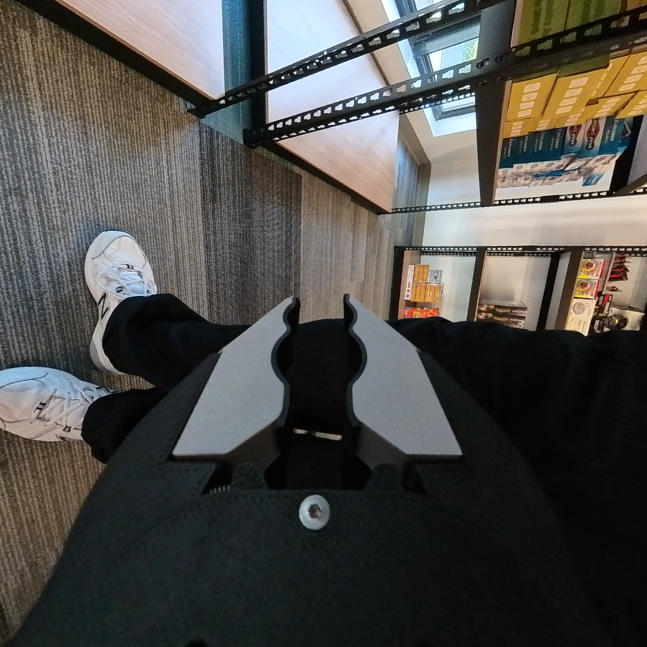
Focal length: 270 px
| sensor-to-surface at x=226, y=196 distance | 0.779 m |
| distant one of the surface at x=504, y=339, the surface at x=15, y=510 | the surface at x=15, y=510 |
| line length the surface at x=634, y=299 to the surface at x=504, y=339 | 2.774 m |
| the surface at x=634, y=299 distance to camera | 2.018 m |
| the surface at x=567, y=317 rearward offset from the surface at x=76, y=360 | 1.227 m |
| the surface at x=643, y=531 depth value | 0.155 m |
